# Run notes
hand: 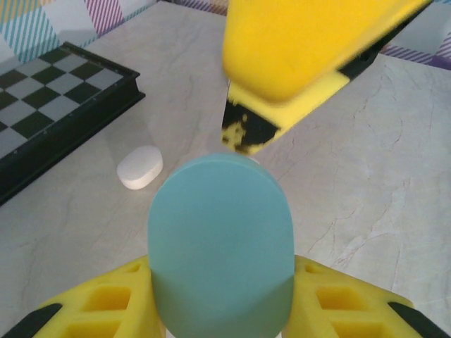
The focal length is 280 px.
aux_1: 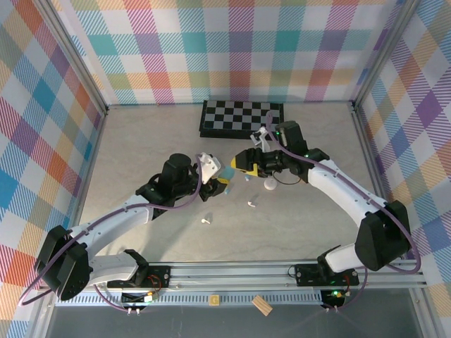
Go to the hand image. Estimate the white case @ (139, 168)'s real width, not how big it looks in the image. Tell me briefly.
About 0.058 m across.

